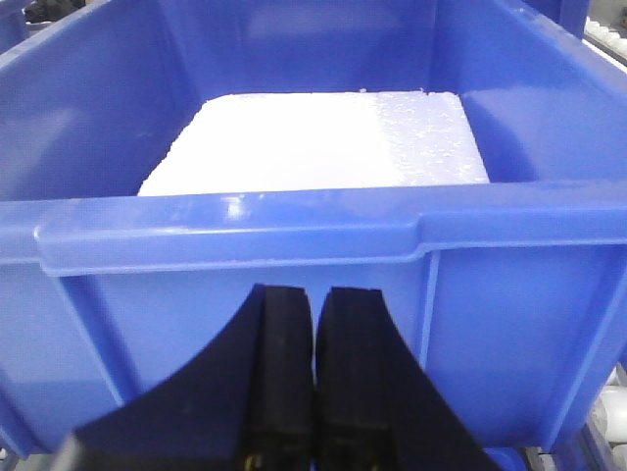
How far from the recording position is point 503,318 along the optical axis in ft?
0.64

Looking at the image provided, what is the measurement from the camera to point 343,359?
87mm

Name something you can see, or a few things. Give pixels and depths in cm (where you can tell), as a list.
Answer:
- blue crate (295, 236): 12.3 cm
- white foam slab (313, 142)

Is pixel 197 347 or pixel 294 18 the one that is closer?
pixel 197 347

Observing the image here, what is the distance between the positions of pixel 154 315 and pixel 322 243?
9.7 centimetres

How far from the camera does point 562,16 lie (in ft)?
1.78

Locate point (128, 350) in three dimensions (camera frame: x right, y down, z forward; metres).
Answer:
(-0.073, 0.058, 0.206)

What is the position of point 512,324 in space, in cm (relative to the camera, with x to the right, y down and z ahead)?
(8.6, 4.5, 19.8)

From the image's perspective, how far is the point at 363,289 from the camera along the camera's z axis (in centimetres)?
11.3

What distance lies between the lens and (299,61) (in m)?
0.58

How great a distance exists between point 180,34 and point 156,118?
0.12 metres

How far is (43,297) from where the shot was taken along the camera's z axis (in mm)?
185

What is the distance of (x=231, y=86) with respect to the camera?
0.60m

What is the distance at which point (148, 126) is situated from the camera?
0.48m

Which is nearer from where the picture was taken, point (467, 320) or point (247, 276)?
point (247, 276)

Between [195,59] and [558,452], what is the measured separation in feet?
1.70

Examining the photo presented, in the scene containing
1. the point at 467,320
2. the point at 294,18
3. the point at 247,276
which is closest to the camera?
the point at 247,276

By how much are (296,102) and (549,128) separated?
0.24 m
